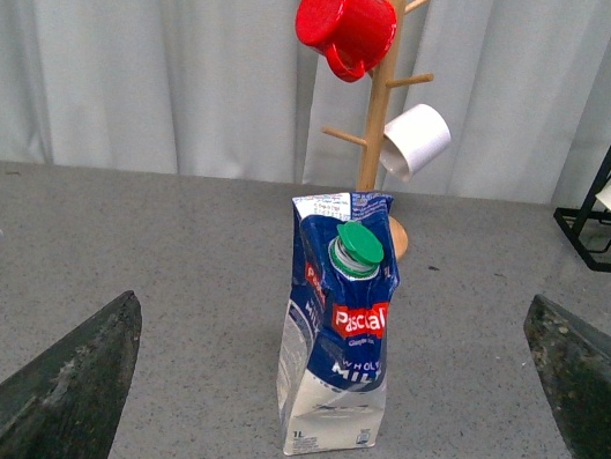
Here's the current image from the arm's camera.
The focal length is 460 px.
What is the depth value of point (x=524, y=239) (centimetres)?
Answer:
About 64.8 centimetres.
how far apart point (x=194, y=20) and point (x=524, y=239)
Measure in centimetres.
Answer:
It's about 54.1 centimetres.
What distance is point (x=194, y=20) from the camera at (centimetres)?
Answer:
The camera is 60.8 centimetres from point (x=194, y=20).
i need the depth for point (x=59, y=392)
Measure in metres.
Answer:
That's 0.068 metres.
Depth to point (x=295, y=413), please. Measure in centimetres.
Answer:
33.0 centimetres or so.
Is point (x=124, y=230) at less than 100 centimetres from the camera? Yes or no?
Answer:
Yes.
